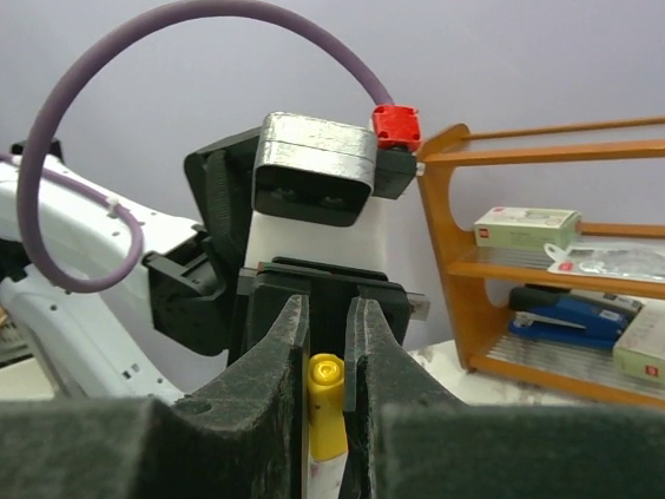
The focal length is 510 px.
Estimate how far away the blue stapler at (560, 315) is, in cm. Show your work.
True size ≈ 14.3 cm
Endpoints: (514, 309), (628, 326)
Size in pixels = √((628 − 514)² + (326 − 309)²) = 115 px
Distance from the camera = focal length × true size / size in pixels = 510 × 14.3 / 115 = 63.4 cm
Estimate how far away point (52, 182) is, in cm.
38.6
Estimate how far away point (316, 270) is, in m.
0.206
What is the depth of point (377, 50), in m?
0.653
